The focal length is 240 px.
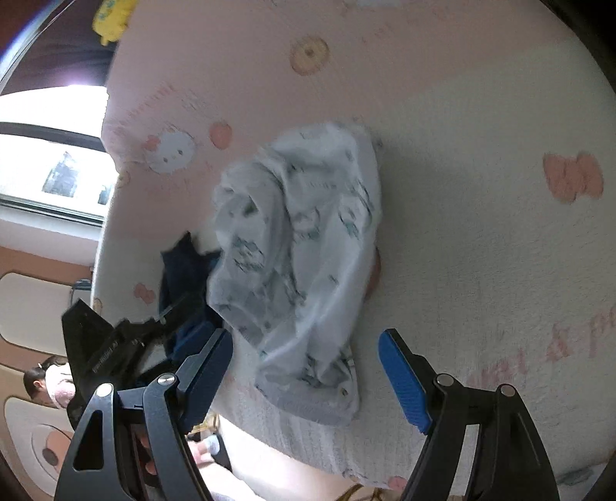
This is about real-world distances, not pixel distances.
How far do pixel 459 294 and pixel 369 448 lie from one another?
16.2 centimetres

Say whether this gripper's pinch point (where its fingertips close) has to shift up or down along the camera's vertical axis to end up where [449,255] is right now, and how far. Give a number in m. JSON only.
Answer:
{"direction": "up", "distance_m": 0.044}

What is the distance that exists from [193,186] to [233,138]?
0.620 ft

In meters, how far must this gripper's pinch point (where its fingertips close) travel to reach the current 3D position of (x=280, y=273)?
0.09

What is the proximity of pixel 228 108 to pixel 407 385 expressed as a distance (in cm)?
48.1

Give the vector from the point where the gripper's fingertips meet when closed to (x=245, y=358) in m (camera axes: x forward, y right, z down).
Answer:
(0.200, -0.096, 0.105)

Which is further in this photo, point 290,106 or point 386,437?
point 290,106

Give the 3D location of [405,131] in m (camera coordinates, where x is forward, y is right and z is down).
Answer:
(0.195, 0.097, -0.133)

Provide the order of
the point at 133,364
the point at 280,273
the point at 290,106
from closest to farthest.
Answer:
1. the point at 133,364
2. the point at 280,273
3. the point at 290,106

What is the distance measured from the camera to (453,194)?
160 millimetres

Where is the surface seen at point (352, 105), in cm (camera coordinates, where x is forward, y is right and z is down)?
(23.8, 5.4, -19.5)

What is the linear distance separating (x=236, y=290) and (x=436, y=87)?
0.933 feet

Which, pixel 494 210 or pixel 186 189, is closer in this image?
pixel 494 210

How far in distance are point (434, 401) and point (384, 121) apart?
254 millimetres

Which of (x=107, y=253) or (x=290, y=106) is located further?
(x=107, y=253)

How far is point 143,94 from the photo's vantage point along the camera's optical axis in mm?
324

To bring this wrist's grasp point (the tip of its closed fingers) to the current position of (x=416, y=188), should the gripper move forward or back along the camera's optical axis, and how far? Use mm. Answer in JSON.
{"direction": "forward", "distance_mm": 56}

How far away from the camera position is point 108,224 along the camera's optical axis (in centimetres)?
42.6

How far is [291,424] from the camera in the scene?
248 mm

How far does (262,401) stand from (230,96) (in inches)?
20.24

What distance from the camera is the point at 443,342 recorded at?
152mm

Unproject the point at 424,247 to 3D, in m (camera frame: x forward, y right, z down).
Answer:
(0.176, 0.094, -0.014)

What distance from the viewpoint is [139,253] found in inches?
18.22

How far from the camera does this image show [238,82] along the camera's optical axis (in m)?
0.32

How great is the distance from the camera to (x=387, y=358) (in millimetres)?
99

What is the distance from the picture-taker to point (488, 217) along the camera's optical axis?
0.450 feet

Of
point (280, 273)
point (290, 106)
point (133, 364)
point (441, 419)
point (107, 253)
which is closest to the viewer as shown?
point (441, 419)
